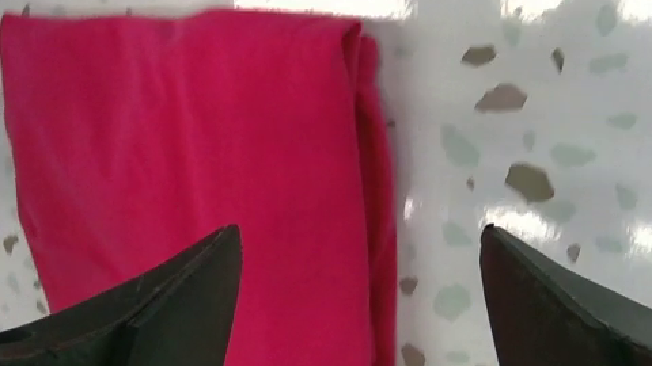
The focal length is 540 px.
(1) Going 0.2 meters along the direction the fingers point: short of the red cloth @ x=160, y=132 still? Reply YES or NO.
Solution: NO.
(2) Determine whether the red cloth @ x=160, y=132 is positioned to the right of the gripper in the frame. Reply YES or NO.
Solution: NO.
